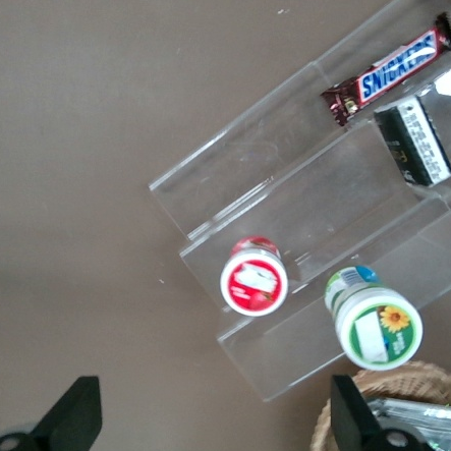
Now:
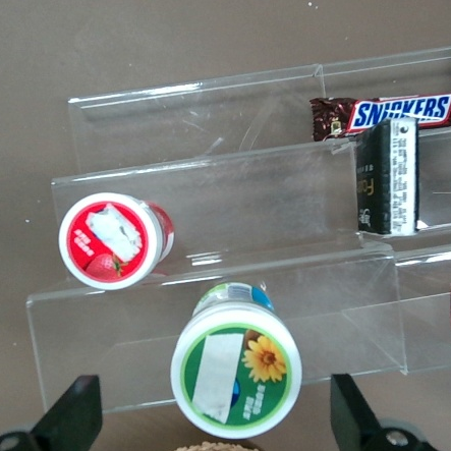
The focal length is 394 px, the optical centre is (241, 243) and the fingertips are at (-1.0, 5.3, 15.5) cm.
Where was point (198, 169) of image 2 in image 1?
[271, 197]
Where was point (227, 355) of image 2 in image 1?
[372, 326]
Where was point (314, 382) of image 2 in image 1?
[424, 304]
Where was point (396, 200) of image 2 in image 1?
[426, 158]
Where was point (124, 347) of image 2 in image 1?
[291, 340]
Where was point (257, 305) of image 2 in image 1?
[372, 288]
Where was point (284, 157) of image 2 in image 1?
[327, 157]
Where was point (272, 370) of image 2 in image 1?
[400, 322]
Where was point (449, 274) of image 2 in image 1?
out of view
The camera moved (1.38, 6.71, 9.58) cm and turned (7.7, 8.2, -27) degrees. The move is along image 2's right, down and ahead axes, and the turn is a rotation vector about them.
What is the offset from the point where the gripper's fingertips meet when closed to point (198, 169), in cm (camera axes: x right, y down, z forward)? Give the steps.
Match in image 1: (271, 197)
Lens distortion: small
Corrected for the turn = (271, 197) rotated by (-7.7, -8.2, 27) degrees = (222, 254)
Parallax in y = 254 - 169 = 85 px
Pixels from centre = 254 - 243 = 11 px
Depth = (focal length * move down - pixels from centre * move ahead) / parallax = (394 * 6.71 - 11 * 9.58) / 85 = (2643.74 - 105.38) / 85 = 2538.36 / 85 = 29.9 cm
Right of the camera = (x - centre x) * depth / focal length = (198 - 241) * 29.9 / 394 = -3.3 cm
Down from the camera = (y - centre y) * depth / focal length = (169 - 243) * 29.9 / 394 = -5.6 cm
Offset = (right, down, depth) - fingertips = (-3.3, -5.6, 29.9) - (-1.0, 5.3, 15.5) = (-2.3, -10.9, 14.4) cm
Between the fingers? no
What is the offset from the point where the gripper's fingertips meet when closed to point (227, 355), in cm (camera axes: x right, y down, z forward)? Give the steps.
Match in image 1: (372, 326)
Lens distortion: small
Corrected for the turn = (372, 326) rotated by (-7.7, -8.2, 27) degrees = (254, 417)
Parallax in y = 417 - 355 = 62 px
Pixels from centre = 417 - 243 = 174 px
Depth = (focal length * move down - pixels from centre * move ahead) / parallax = (394 * 6.71 - 174 * 9.58) / 62 = (2643.74 - 1666.92) / 62 = 976.82 / 62 = 15.8 cm
Right of the camera = (x - centre x) * depth / focal length = (227 - 241) * 15.8 / 394 = -0.6 cm
Down from the camera = (y - centre y) * depth / focal length = (355 - 243) * 15.8 / 394 = 4.5 cm
Offset = (right, down, depth) - fingertips = (-0.6, 4.5, 15.8) - (-1.0, 5.3, 15.5) = (0.4, -0.8, 0.3) cm
Between the fingers? yes
